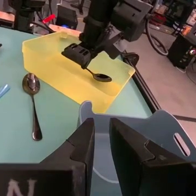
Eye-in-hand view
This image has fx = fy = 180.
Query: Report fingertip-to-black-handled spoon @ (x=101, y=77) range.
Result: approx. 39.4 centimetres
